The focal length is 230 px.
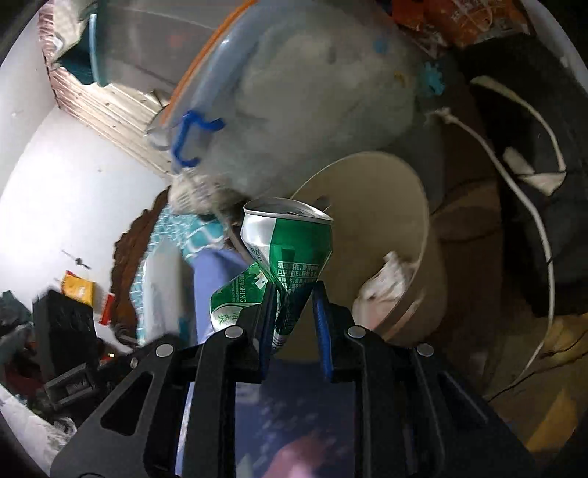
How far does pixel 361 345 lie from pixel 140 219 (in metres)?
2.519

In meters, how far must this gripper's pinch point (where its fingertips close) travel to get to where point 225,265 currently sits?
0.350

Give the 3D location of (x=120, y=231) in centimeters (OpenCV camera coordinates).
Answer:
(-181.3, -5.2, 187.1)

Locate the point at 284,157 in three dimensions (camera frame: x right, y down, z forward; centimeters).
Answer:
(-1.2, -10.6, 29.2)

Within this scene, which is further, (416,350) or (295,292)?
(295,292)

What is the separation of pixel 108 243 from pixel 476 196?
269.2 centimetres

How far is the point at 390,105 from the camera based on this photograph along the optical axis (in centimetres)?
19.5

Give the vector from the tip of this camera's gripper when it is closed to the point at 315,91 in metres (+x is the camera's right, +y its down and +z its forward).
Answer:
(0.020, -0.177, 0.058)

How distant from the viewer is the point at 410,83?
0.204m

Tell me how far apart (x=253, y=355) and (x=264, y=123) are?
24.0 centimetres

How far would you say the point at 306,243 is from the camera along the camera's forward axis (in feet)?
0.369

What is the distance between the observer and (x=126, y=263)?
185.4 cm

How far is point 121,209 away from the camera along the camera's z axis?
1.890 meters

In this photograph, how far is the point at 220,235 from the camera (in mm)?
652

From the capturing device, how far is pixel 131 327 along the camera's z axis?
70.50 inches

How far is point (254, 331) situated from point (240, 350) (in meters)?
0.011

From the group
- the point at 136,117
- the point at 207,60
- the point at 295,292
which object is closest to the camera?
the point at 295,292

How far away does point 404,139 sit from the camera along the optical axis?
0.223 metres

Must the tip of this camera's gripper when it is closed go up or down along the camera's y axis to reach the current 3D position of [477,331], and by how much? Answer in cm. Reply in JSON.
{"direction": "down", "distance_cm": 8.1}

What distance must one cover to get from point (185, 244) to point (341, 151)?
2.248ft

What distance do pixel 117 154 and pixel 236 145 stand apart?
2564 millimetres

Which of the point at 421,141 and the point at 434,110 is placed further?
the point at 434,110

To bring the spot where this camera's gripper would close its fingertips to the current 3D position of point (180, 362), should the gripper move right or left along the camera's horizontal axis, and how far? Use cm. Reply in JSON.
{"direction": "left", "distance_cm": 4.2}

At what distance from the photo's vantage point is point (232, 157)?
328 mm

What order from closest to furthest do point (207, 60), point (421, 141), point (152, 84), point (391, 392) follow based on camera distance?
1. point (391, 392)
2. point (207, 60)
3. point (421, 141)
4. point (152, 84)

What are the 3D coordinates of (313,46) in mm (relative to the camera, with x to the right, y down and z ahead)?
(17, -166, 146)

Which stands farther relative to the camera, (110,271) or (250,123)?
(110,271)
